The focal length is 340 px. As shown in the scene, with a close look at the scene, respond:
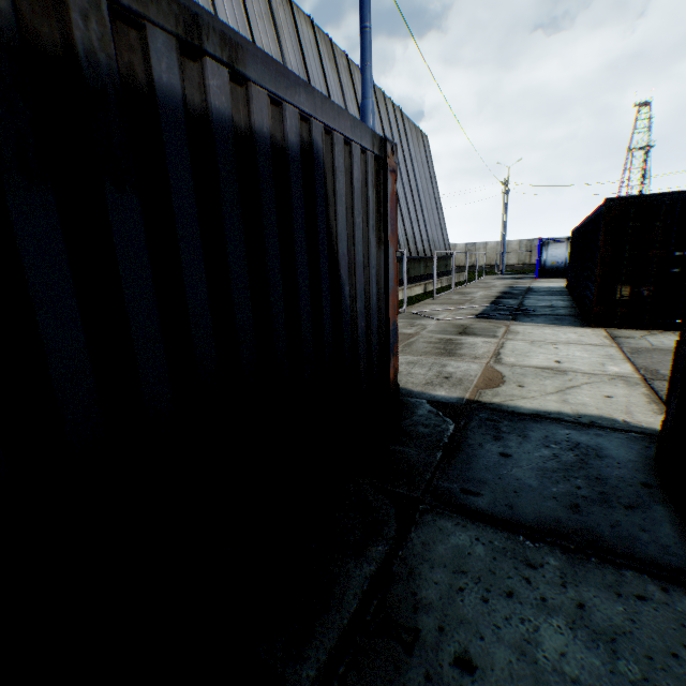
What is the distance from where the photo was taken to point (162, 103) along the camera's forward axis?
147 cm

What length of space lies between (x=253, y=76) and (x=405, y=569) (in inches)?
117

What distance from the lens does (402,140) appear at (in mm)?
21781

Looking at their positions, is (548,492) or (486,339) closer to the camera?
(548,492)

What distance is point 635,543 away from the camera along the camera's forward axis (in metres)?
2.20

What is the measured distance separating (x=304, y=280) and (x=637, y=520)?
2868mm

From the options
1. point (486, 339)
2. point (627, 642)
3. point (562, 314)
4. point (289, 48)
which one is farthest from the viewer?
point (289, 48)

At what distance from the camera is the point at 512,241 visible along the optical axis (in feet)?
133

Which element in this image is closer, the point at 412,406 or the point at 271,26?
the point at 412,406

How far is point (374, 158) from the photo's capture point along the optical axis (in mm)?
3303

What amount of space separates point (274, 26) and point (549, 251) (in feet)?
73.4

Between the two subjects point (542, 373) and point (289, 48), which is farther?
point (289, 48)

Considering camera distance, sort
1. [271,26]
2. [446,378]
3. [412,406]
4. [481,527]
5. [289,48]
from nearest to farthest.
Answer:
[481,527] < [412,406] < [446,378] < [271,26] < [289,48]

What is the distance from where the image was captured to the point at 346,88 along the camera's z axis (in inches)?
622

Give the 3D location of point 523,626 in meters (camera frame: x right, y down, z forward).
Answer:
(0.92, 1.44, 1.74)

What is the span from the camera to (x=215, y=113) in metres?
1.71

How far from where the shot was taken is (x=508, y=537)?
2.29 meters

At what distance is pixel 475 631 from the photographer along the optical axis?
67.9 inches

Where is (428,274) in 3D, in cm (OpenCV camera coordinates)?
(567, -453, 2281)

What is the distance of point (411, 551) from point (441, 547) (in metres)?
0.20

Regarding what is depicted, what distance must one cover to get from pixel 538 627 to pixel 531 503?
1.00 m

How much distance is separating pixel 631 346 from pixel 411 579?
23.3 feet

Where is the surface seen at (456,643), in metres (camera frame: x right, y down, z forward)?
(0.55, 1.47, 1.68)
